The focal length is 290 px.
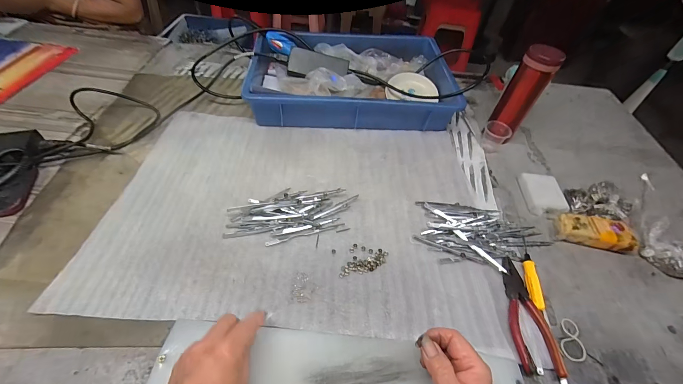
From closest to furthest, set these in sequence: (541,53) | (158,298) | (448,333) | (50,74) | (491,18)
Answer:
(448,333)
(158,298)
(541,53)
(50,74)
(491,18)

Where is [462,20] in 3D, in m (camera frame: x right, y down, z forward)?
(0.618, -0.880, 1.503)

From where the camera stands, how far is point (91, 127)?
0.54m

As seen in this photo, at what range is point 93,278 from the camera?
1.221 ft

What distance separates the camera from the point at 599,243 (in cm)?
45.5

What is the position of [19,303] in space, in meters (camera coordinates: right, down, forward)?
(-0.382, 0.132, 0.348)

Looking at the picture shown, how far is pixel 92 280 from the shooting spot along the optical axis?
370 mm

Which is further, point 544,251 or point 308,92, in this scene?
point 308,92

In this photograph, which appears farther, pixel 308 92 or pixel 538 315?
pixel 308 92

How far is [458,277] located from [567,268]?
0.18 metres

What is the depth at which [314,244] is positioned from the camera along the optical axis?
43.2cm

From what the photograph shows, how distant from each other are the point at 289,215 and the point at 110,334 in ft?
0.82

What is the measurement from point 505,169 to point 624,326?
292 mm

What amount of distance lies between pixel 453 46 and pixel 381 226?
1.45 metres

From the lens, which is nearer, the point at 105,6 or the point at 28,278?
the point at 28,278

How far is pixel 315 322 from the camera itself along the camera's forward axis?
0.36 m

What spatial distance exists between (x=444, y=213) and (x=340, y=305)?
224mm

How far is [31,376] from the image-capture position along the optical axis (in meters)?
0.30

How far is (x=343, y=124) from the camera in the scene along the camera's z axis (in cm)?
59.2

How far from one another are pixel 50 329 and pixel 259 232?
249 mm

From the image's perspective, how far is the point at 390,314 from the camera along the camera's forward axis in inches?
14.65

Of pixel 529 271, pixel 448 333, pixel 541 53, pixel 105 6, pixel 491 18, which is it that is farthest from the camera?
pixel 491 18

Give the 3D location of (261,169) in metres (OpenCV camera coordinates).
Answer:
(-0.141, -0.039, 0.515)
